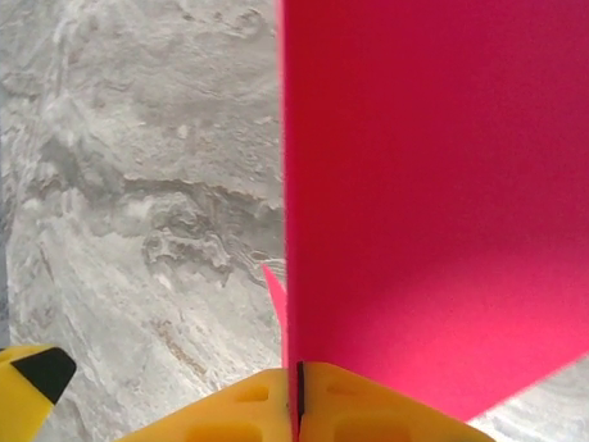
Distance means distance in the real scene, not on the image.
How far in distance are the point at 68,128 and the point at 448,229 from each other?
0.417 m

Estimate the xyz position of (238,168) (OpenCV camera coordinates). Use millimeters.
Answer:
(-37, -35, 328)

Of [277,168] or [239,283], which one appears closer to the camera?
[277,168]

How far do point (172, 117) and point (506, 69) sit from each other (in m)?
0.256

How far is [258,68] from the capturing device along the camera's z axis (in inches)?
12.23

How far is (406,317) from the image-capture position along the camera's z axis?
0.577 ft

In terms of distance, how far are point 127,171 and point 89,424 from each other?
25.1 cm

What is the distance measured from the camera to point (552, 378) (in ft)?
0.690

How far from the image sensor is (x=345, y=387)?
82mm

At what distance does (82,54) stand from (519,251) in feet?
1.390

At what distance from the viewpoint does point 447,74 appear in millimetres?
176

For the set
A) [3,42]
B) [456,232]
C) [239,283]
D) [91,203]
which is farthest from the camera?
[3,42]

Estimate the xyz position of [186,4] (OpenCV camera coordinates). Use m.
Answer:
(-0.078, -0.156, 0.354)

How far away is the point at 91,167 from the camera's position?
1.488 feet

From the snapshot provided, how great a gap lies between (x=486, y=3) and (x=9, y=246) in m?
0.592

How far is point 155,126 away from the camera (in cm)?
38.5

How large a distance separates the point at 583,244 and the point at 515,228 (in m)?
0.026

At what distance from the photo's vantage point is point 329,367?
0.092 metres

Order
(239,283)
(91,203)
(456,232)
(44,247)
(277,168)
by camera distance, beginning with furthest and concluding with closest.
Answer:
(44,247) > (91,203) > (239,283) > (277,168) > (456,232)

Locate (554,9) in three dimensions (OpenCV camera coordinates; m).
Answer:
(0.094, -0.076, 0.176)

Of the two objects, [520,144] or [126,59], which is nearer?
[520,144]

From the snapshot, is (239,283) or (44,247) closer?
(239,283)

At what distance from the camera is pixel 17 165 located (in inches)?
22.21
